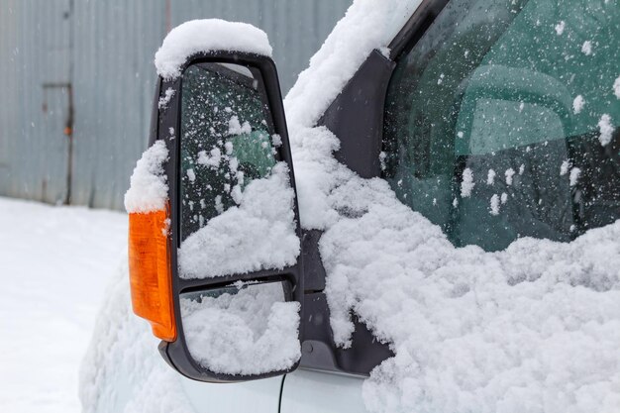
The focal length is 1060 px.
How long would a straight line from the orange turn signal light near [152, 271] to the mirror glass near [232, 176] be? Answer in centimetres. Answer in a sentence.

I'd say 16 cm.

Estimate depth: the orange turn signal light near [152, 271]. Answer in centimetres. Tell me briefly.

Close to 133 cm.

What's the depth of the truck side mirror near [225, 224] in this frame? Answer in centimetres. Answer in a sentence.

I'd say 134 cm.

